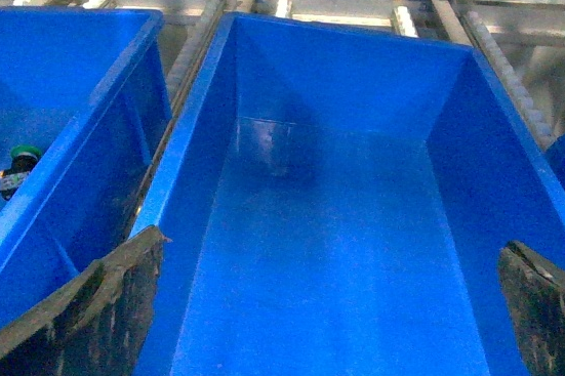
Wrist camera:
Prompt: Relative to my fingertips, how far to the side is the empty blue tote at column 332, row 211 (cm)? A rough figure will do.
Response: right: 5

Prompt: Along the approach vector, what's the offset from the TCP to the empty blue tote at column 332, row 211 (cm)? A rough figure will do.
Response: 35

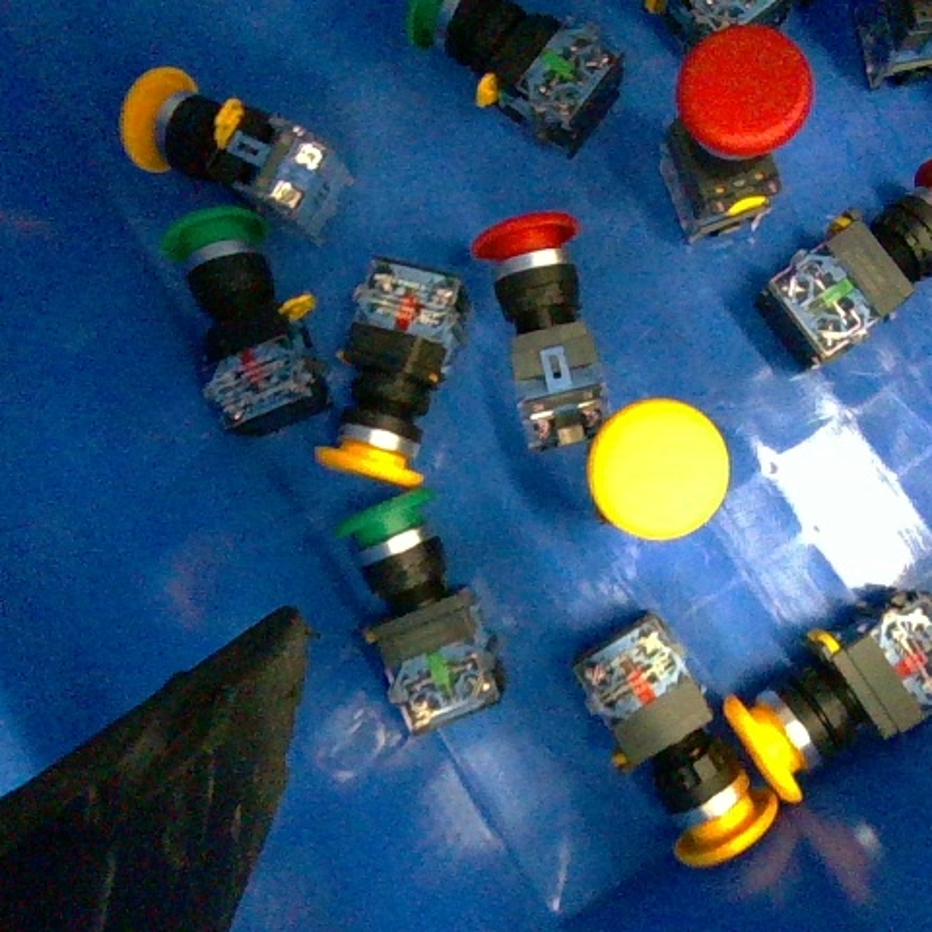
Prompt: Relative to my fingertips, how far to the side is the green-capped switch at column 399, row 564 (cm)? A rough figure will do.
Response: left: 6

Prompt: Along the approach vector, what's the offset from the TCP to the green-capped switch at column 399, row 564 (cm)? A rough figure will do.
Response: 13

